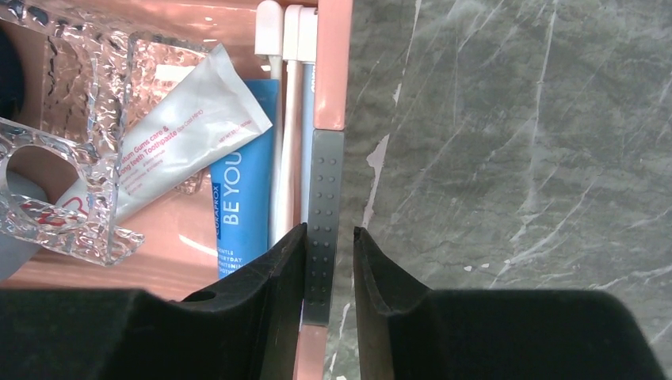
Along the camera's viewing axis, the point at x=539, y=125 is 192 mm out.
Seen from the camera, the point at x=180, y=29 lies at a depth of 195 mm.
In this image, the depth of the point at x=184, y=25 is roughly 195 mm.
